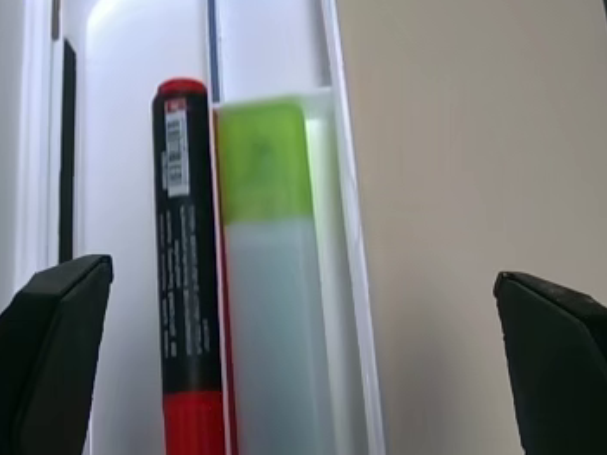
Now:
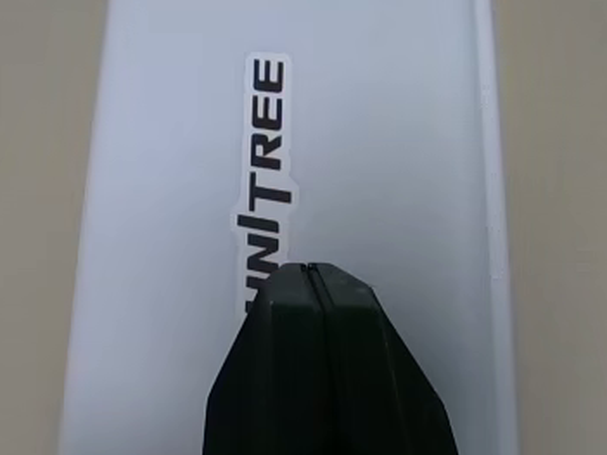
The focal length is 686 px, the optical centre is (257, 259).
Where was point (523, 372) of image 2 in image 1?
[392, 338]
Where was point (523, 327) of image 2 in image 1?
[390, 306]
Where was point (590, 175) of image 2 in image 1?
[429, 195]
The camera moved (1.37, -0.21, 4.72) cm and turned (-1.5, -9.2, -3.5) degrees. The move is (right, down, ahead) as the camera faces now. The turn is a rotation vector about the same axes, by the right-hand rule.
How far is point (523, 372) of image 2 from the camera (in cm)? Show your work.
In image 1: (392, 338)
Lens distortion: small
Corrected for the turn = (392, 338) rotated by (1.5, 9.2, 3.5) degrees = (506, 335)
Shift in y = 335 - 372 = -37 px
Pixels from centre = 335 - 259 = 76 px
Depth = (focal length × move down - pixels from centre × move ahead) / shift = (686 × (-0.21) - 76 × 4.72) / (-37) = (-144.06 - 358.72) / (-37) = -502.78 / (-37) = 13.6 cm
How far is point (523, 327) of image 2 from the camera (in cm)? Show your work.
In image 1: (390, 306)
Lens distortion: small
Corrected for the turn = (390, 306) rotated by (1.5, 9.2, 3.5) degrees = (506, 302)
Shift in y = 302 - 327 = -25 px
Pixels from centre = 302 - 259 = 43 px
Depth = (focal length × move down - pixels from centre × move ahead) / shift = (686 × (-0.21) - 43 × 4.72) / (-25) = (-144.06 - 202.96) / (-25) = -347.02 / (-25) = 13.9 cm
